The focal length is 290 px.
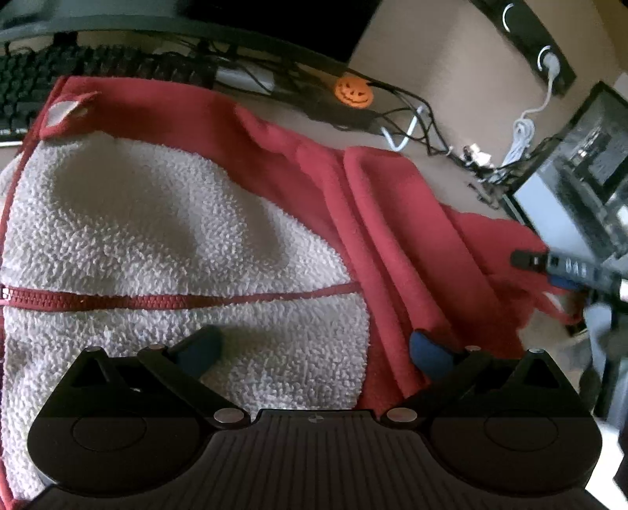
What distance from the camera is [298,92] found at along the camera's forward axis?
38.0 centimetres

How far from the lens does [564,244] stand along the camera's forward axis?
1.405 feet

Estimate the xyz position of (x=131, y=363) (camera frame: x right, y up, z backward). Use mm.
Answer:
(-62, -35, -82)

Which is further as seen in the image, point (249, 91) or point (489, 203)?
point (489, 203)

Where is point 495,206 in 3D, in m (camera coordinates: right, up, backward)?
(0.384, 0.117, -0.534)

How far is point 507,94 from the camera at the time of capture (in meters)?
0.43

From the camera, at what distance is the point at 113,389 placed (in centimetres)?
6.0

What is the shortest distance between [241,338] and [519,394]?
5.00 inches

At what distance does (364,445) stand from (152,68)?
32.4 centimetres

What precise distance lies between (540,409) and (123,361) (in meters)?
0.12

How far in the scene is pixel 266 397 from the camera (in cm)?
13.4

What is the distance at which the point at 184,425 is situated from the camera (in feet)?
0.18

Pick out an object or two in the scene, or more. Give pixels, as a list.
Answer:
- red fleece jacket [393, 220]

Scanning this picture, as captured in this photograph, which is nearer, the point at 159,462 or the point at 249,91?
the point at 159,462

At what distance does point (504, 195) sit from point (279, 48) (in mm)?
579

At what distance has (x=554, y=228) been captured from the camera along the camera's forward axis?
45.3 cm

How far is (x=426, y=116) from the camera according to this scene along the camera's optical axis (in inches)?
15.81
